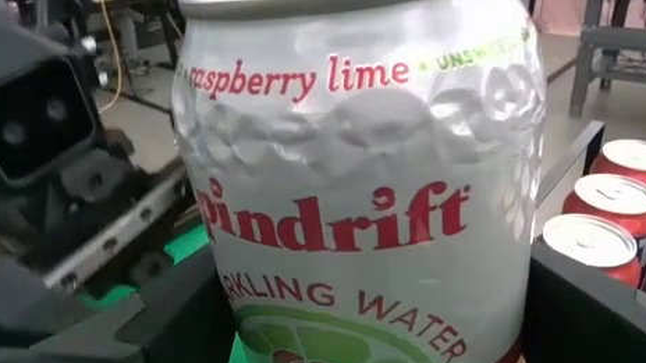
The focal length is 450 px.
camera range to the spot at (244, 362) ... 44 cm.
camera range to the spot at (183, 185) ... 21 cm.
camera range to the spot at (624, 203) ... 31 cm.
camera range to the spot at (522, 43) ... 6 cm.
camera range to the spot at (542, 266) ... 8 cm.
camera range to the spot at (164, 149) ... 287 cm.
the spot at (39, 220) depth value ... 18 cm.
